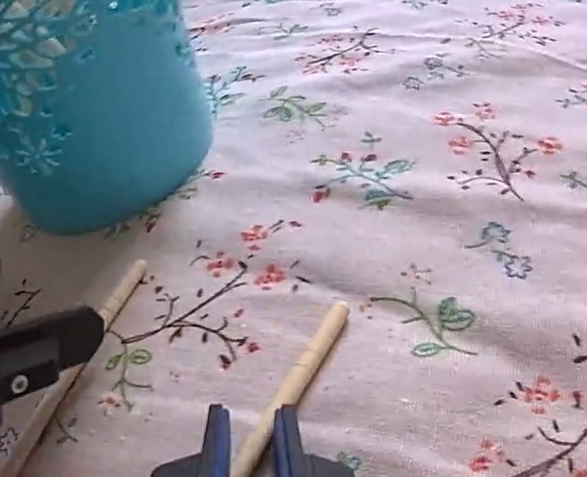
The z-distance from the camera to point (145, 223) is 19.6 cm.
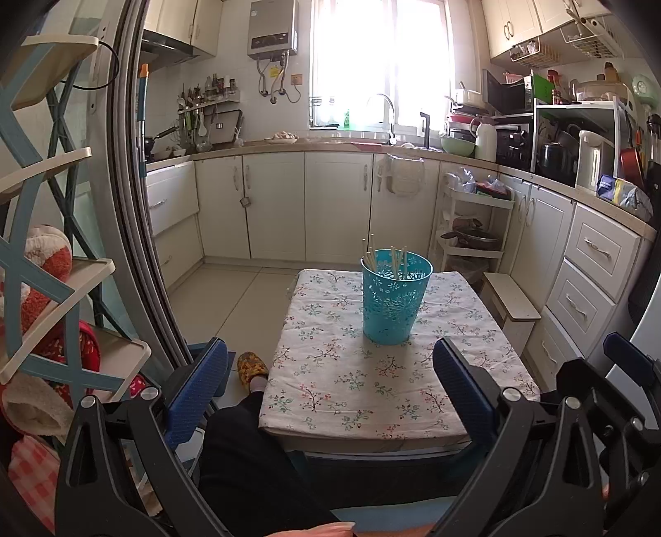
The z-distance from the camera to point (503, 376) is 36.8 cm.
